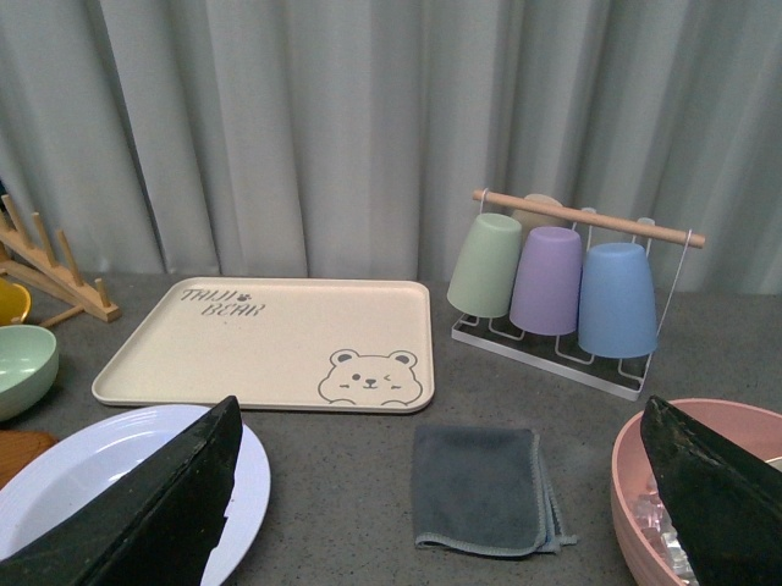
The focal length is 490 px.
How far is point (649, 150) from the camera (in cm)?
66.7
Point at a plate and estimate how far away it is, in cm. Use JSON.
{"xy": [75, 482], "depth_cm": 41.1}
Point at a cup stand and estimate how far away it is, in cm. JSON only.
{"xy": [584, 227], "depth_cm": 57.3}
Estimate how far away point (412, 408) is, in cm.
52.0
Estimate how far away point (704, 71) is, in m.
0.641
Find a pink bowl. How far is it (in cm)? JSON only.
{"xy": [624, 502], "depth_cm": 31.9}
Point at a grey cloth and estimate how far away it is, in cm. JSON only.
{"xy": [479, 485], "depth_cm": 43.0}
